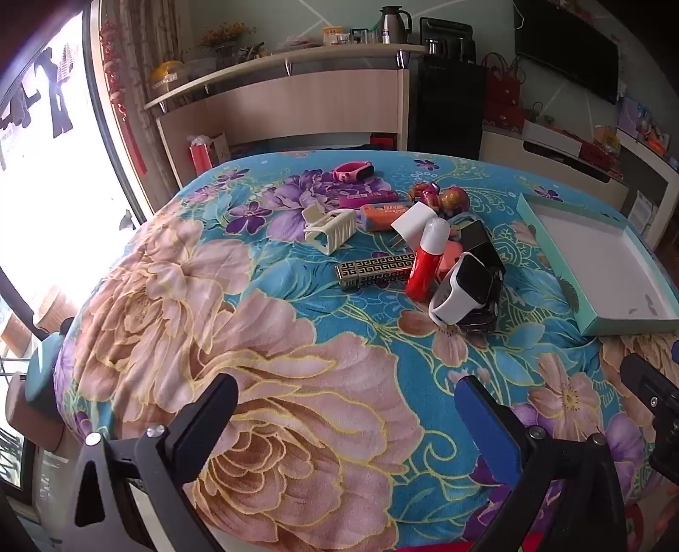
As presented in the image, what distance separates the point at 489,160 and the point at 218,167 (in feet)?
4.421

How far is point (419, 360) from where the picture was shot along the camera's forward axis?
18.3cm

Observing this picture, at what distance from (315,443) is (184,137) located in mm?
1644

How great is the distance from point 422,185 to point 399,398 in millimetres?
267

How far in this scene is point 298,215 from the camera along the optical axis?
1.052 ft

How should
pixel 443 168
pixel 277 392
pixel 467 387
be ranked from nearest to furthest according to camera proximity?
pixel 467 387 < pixel 277 392 < pixel 443 168

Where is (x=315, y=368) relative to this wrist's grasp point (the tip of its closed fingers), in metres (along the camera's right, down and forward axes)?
(-0.021, 0.015, 0.054)

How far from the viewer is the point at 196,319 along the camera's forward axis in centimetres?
22.0

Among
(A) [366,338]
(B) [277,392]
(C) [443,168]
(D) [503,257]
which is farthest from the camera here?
(C) [443,168]

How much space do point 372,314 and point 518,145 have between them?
4.888 feet

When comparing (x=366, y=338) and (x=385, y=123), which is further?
(x=385, y=123)

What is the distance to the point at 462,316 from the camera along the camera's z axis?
17.8 centimetres

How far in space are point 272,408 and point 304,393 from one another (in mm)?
26

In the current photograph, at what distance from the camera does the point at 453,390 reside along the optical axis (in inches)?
6.46

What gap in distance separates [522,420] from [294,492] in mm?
163

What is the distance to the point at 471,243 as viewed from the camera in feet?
0.712

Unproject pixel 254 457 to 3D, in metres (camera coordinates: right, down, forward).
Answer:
(-0.060, 0.105, 0.143)

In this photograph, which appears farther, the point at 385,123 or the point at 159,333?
the point at 385,123

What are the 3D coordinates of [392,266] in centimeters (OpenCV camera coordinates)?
(4.2, -2.9, 22.8)

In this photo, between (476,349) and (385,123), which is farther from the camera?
(385,123)

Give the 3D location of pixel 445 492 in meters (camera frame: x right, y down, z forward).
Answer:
(0.062, 0.120, 0.120)

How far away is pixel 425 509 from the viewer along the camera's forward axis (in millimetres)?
115

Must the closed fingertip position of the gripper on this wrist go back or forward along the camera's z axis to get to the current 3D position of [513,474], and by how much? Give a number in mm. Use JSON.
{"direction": "back", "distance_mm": 77}

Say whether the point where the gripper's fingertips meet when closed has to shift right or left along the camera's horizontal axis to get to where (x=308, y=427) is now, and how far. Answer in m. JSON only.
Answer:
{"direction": "left", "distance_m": 0.024}

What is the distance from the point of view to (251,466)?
0.139m

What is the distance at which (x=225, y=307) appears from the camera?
22.6cm

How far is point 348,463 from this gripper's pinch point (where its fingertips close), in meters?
0.068
